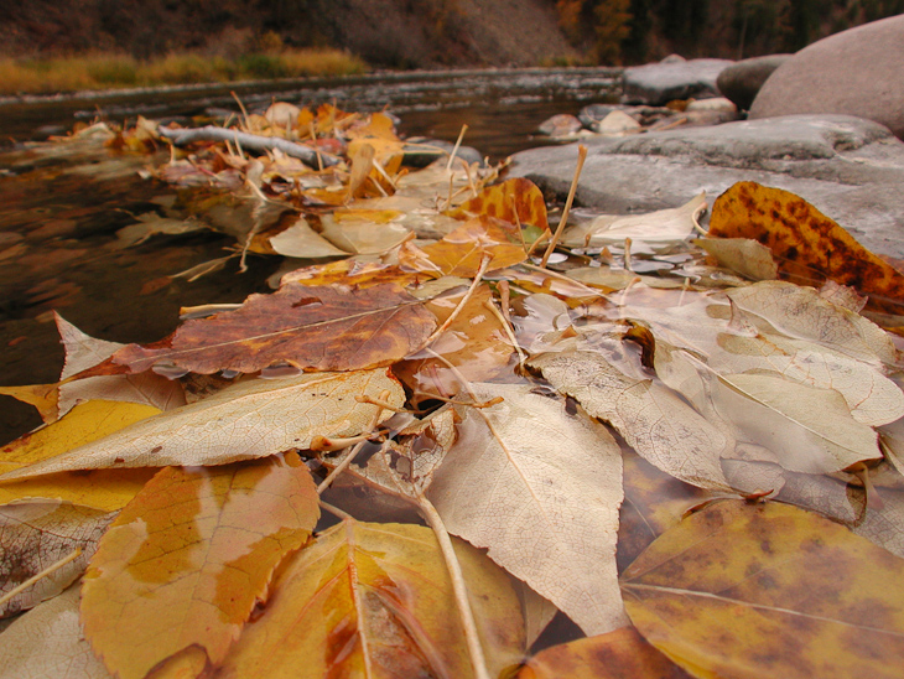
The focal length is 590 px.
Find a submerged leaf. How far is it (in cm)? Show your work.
Position in the image: (378, 611)
Endpoints: (244, 631), (517, 599)
Span in pixels = sqrt((517 - 244)^2 + (631 - 599)^2) = 275 px
Actual span: about 5.6 cm
Depth = focal length * actual span / span in pixels = 590 * 5.6 / 275 = 12.0 cm
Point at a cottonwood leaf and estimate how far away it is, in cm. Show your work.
Position in the image: (294, 332)
Endpoints: (98, 369), (432, 315)
Span in pixels = sqrt((432 - 98)^2 + (369 - 315)^2) = 338 px
Actual span: about 9.8 cm
Depth = focal length * actual span / span in pixels = 590 * 9.8 / 338 = 17.1 cm
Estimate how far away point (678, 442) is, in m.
0.145
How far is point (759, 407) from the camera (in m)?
0.150
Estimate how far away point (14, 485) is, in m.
0.138
